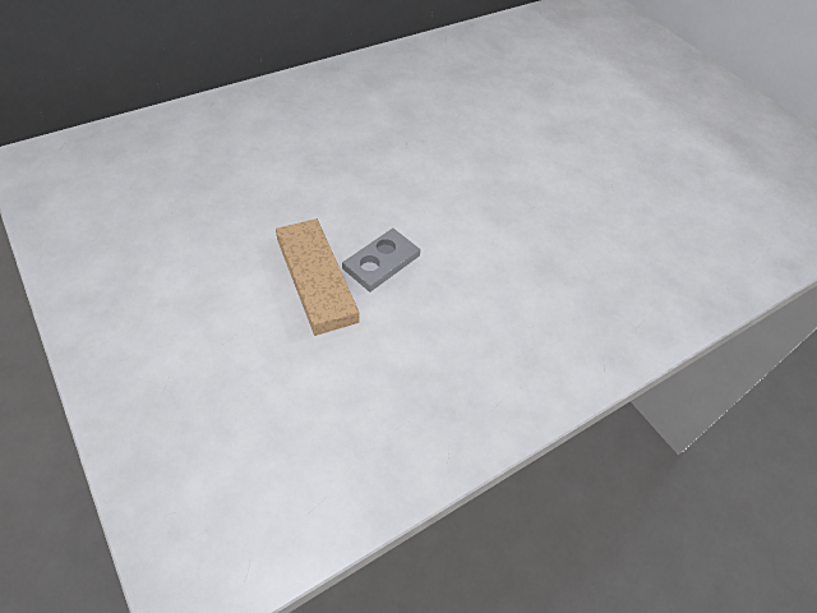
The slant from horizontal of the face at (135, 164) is 0°.
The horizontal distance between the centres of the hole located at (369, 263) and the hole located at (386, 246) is 1.3 inches.
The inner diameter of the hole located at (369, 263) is 1.0 inches.
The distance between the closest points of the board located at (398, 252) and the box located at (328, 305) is 0.3 inches.
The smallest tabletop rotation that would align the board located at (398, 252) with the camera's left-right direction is 45°.
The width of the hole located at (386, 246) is 1.0 inches.
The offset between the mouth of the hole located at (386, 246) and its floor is 0.4 inches.
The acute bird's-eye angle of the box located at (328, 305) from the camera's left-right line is 67°.
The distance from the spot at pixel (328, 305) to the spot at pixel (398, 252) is 4.7 inches.
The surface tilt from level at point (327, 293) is 0°.
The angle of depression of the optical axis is 54°.
